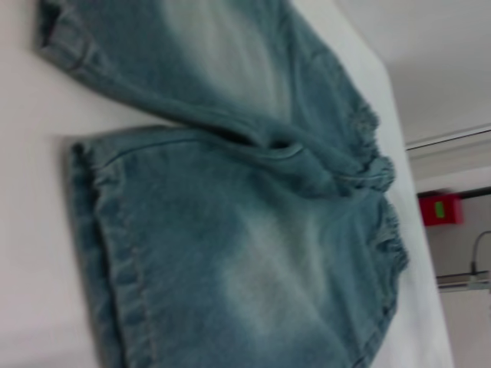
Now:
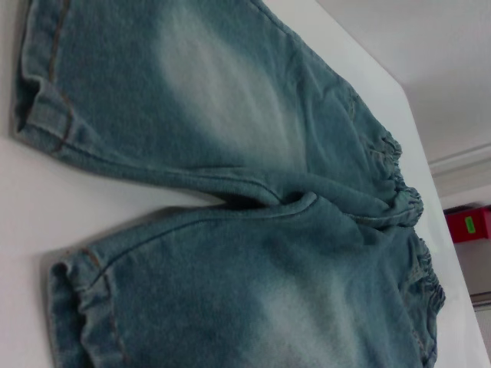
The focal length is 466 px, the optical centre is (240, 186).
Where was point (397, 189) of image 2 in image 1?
[373, 156]
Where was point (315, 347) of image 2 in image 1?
[287, 274]
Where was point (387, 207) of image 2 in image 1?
[361, 169]
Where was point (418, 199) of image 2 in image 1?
[391, 167]
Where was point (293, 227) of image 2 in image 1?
[276, 168]
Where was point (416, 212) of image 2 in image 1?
[388, 179]
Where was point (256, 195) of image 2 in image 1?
[247, 134]
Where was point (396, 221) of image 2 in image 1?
[369, 184]
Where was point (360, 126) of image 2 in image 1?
[344, 93]
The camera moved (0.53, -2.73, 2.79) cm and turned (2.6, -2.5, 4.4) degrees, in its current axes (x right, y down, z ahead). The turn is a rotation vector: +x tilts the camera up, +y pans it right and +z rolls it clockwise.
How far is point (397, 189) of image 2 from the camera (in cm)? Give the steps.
In image 1: (373, 156)
Lens distortion: small
With the camera's turn undone = (373, 156) rotated by (-2.6, 2.5, -4.4) degrees = (393, 166)
Disparity in y = 166 − 189 = -23 px
Pixels from centre = 166 − 186 = -20 px
Depth = (focal length × move down − pixels from centre × move ahead) / disparity = (466 × (-2.73) − (-20) × 2.79) / (-23) = (-1272.18 − (-55.8)) / (-23) = -1216.38 / (-23) = 52.9 cm
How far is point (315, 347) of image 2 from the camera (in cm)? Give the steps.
In image 1: (287, 274)
Lens distortion: small
With the camera's turn undone = (287, 274) rotated by (-2.6, 2.5, -4.4) degrees = (316, 292)
Disparity in y = 292 − 347 = -55 px
Pixels from centre = 292 − 186 = 106 px
Depth = (focal length × move down − pixels from centre × move ahead) / disparity = (466 × (-2.73) − 106 × 2.79) / (-55) = (-1272.18 − 295.74) / (-55) = -1567.92 / (-55) = 28.5 cm
